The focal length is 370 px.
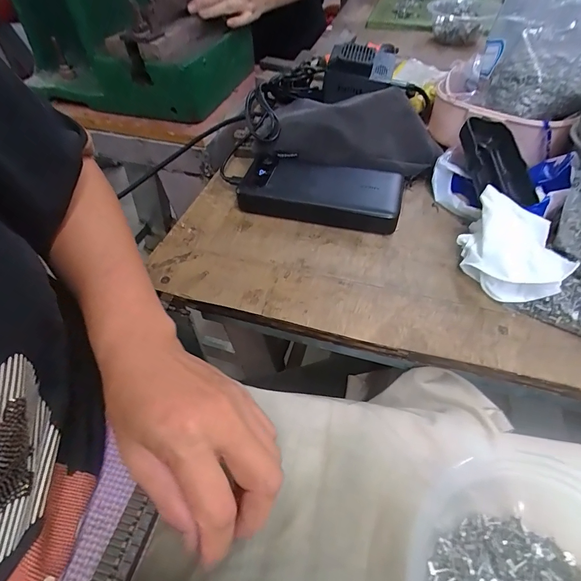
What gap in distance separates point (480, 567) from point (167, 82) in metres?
0.64

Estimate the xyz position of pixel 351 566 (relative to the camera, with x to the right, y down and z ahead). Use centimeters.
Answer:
(3.4, 15.3, 20.3)

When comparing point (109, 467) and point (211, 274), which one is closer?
point (109, 467)

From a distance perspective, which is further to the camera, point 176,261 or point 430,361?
point 176,261

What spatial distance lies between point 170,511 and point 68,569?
0.08 metres

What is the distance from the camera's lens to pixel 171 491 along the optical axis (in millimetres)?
189

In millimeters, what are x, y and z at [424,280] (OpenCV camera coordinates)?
(111, -9, 305)

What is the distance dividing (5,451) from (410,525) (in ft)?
0.74

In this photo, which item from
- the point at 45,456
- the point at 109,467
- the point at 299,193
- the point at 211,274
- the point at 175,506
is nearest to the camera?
the point at 175,506

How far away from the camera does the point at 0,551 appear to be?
0.19 metres

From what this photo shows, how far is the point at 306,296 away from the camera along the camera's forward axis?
0.30 metres

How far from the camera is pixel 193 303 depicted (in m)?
0.30

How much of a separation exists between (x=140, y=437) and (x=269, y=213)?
0.24 m

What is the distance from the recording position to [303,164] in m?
0.39

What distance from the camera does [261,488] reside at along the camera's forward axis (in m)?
0.18

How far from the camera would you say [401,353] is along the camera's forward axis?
0.880ft

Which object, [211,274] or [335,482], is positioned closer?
[335,482]

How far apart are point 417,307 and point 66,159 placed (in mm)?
277

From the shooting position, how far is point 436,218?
36.1 cm

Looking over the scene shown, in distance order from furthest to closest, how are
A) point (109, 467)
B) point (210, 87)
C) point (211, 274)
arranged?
point (210, 87), point (211, 274), point (109, 467)

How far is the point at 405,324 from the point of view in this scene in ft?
0.91

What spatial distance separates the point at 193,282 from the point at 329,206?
14.1 centimetres

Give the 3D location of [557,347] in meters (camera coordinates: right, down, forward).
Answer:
(0.192, 0.041, 0.263)
